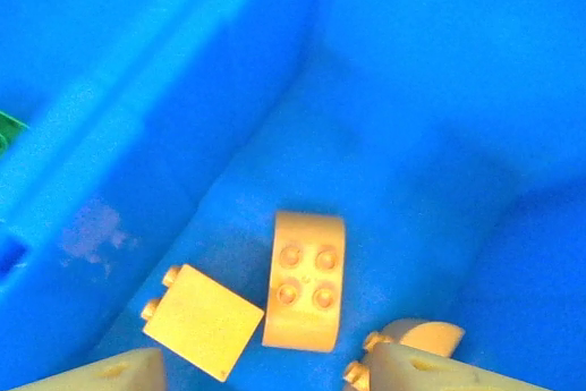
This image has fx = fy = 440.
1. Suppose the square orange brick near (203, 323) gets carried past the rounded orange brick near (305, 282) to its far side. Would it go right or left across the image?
right
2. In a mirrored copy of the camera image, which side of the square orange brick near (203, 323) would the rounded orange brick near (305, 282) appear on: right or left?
left
